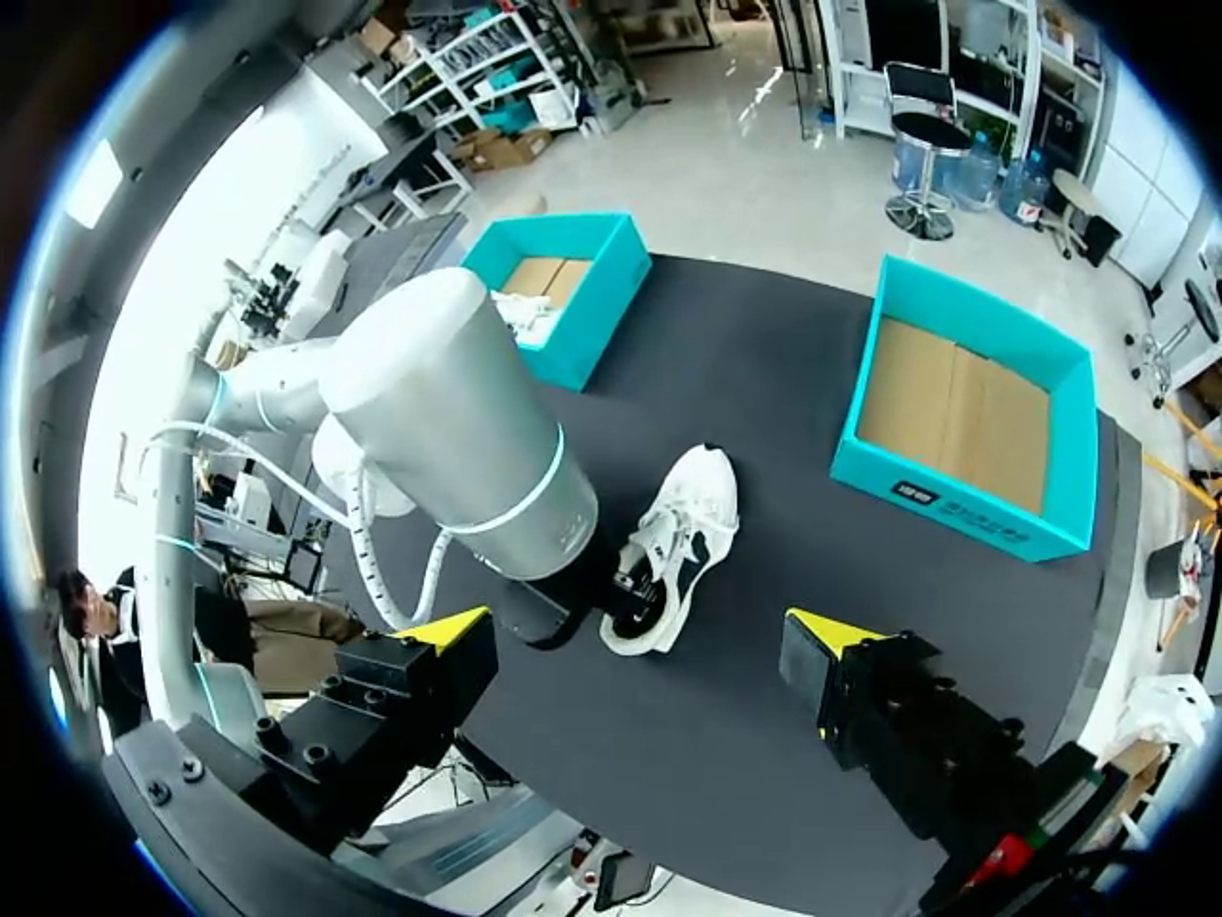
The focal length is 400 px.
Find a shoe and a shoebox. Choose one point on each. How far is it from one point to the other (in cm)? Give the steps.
Shoe: at (680, 539), depth ≈ 47.0 cm
Shoebox: at (579, 258), depth ≈ 77.7 cm
Offset in the image plane ≈ 56.9 cm
Depth offset = 77.7 - 47.0 = 30.7 cm
Distance = √(offset in the image plane² + depth offset²) = √(56.9² + 30.7²) = 64.7 cm
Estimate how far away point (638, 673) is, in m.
0.512
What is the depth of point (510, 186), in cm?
252.5
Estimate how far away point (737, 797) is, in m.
0.411
